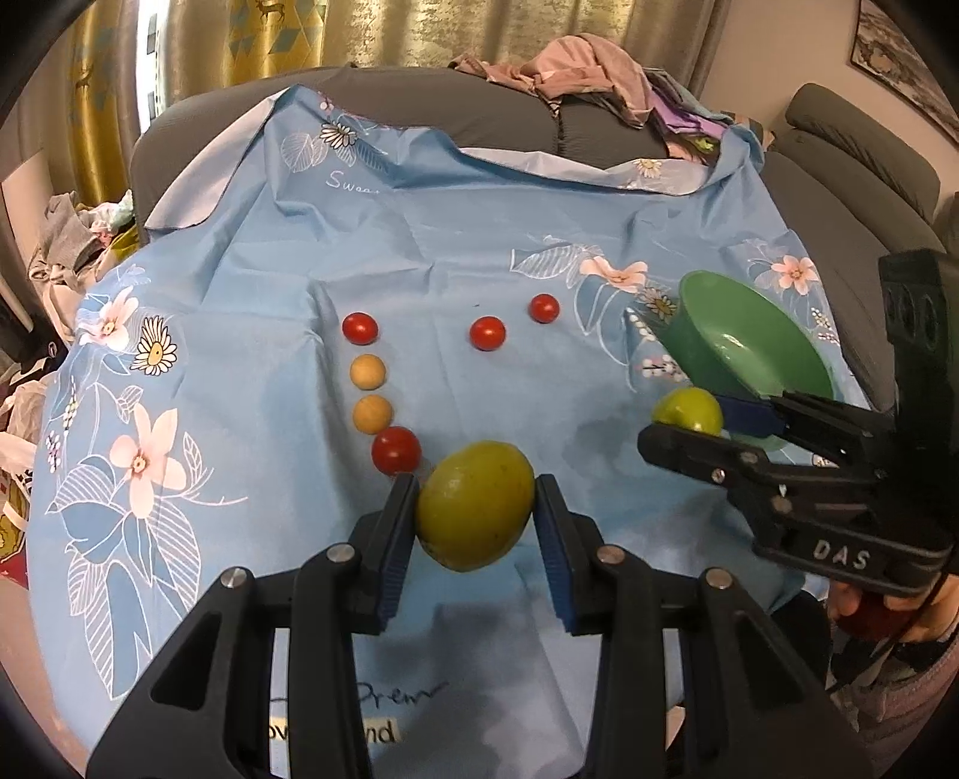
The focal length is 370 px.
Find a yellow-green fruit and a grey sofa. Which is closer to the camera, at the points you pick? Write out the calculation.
Yellow-green fruit: pixel (476, 505), depth ≈ 9.8 cm
Grey sofa: pixel (503, 114), depth ≈ 50.6 cm
Comparison: 9.8 < 50.6
Closer to the camera: yellow-green fruit
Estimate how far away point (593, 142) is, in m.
0.567
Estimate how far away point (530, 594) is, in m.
0.162
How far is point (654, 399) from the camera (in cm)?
28.0
